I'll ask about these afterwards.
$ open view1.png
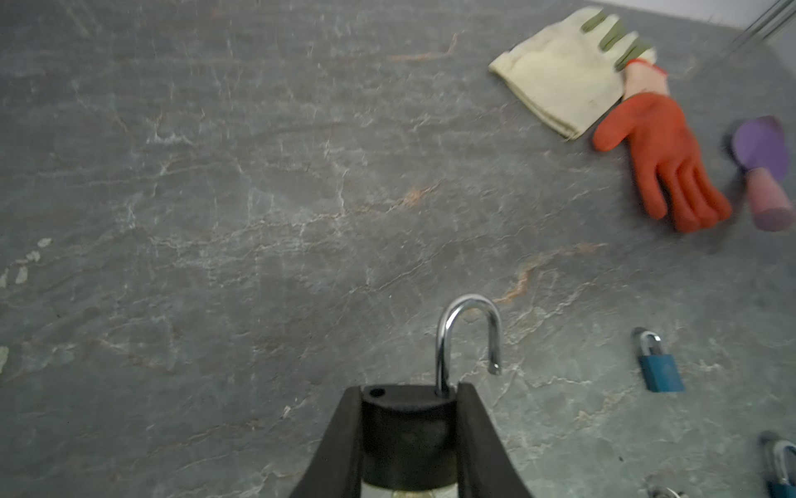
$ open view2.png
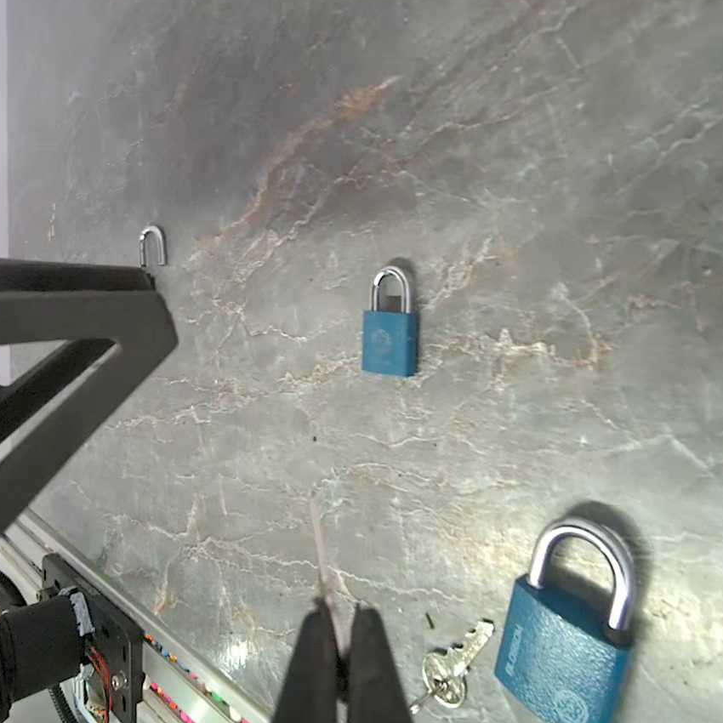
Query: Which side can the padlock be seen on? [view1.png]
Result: Right
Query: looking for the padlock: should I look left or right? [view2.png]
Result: Right
